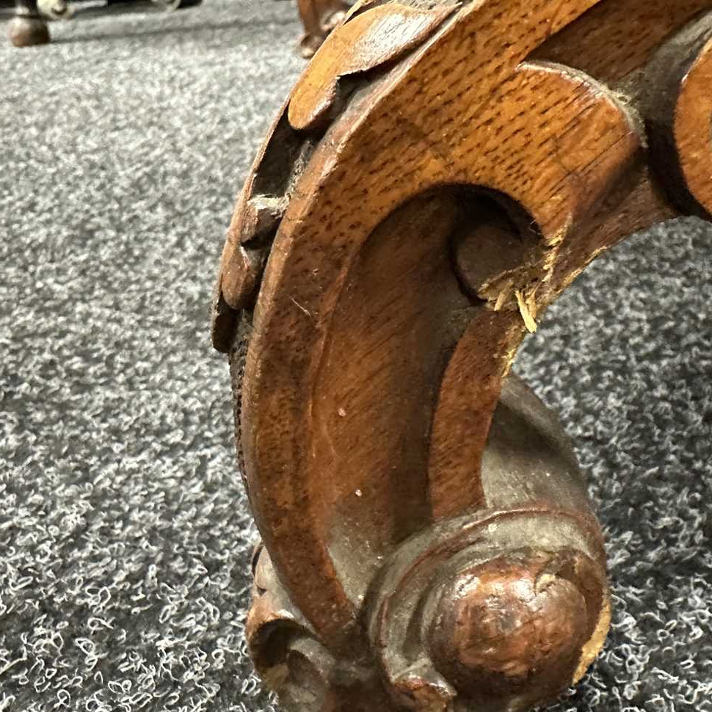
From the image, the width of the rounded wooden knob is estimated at 4.5 centimeters.
